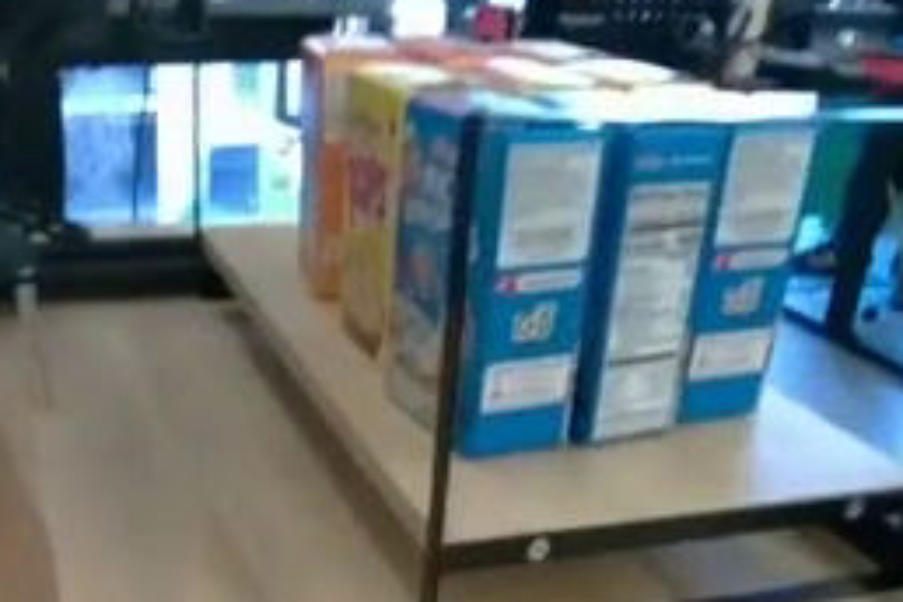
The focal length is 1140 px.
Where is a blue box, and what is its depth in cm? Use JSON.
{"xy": [666, 155], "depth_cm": 39.8}
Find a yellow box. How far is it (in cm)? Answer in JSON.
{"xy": [379, 85], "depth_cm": 47.0}
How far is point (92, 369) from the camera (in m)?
0.62
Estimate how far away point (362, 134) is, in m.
0.50
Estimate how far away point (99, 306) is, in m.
0.72
